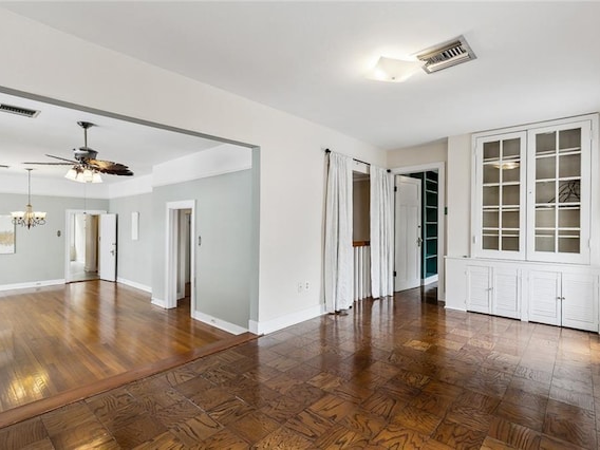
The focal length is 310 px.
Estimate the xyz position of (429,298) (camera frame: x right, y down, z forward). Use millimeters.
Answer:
(2326, 1318, 5553)

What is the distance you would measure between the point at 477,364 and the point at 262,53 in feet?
10.9

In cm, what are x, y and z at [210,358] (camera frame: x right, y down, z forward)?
(-86, 129, 300)

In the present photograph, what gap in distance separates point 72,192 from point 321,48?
9322mm

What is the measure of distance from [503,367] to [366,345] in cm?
125

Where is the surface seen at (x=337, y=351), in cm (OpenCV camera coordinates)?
(39, 130, 319)

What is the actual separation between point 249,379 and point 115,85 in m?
2.62

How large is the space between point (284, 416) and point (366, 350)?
1.37 m

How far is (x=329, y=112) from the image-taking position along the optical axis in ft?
12.9

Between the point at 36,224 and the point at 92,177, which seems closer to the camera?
the point at 92,177

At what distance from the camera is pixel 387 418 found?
80.8 inches

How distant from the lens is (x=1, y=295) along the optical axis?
7.33 metres

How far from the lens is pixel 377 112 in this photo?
12.7ft

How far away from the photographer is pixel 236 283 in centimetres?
485

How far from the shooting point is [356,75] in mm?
2889

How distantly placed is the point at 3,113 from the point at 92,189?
20.1 feet

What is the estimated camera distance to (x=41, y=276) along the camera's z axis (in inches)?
330

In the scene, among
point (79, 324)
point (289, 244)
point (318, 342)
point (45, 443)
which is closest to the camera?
point (45, 443)

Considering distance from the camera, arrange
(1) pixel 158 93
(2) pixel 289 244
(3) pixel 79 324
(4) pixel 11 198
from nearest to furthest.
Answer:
(1) pixel 158 93
(2) pixel 289 244
(3) pixel 79 324
(4) pixel 11 198

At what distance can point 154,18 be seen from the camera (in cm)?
210

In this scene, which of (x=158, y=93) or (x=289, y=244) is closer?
(x=158, y=93)

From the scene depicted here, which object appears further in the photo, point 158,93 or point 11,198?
point 11,198

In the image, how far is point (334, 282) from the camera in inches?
178
